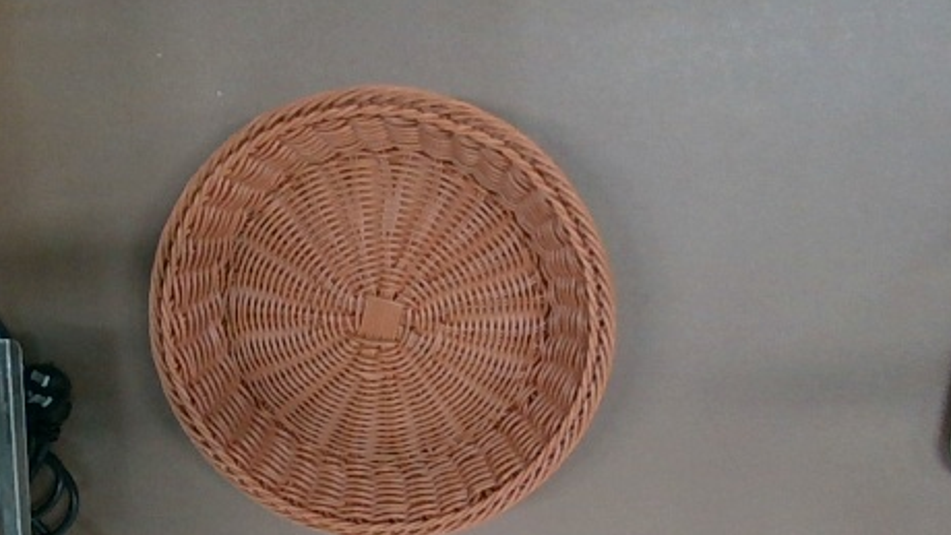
What would you say the width of the basket near (383, 298) is in metres? Answer in JSON. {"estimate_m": 0.293}
